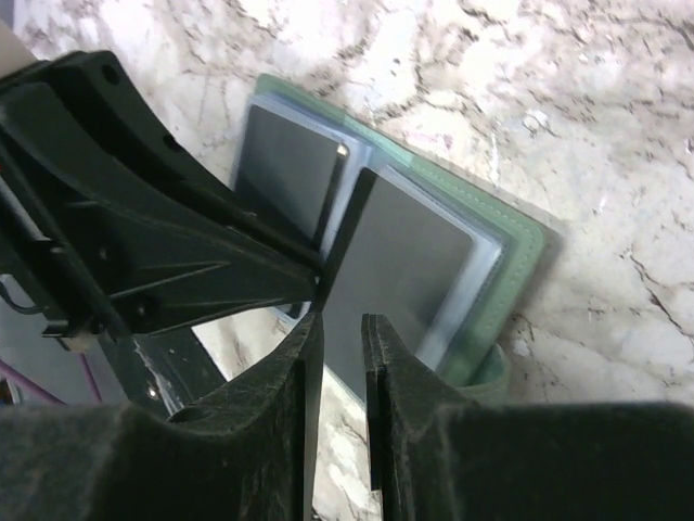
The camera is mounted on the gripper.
Q1. Give the depth of the spot at (20, 167) relative to the camera.
[A] 88 millimetres
[B] 150 millimetres
A1. B

Q2. Give the depth of the spot at (359, 350) relative to the camera.
[A] 196 millimetres
[B] 104 millimetres
A2. A

Q3. Give the depth of the spot at (678, 226) relative to the camera.
[A] 79 millimetres
[B] 52 millimetres
[C] 184 millimetres
[D] 121 millimetres
A3. D

Q4. Give the depth of the spot at (216, 110) relative to the camera.
[A] 1280 millimetres
[B] 759 millimetres
[C] 267 millimetres
[D] 450 millimetres
A4. C

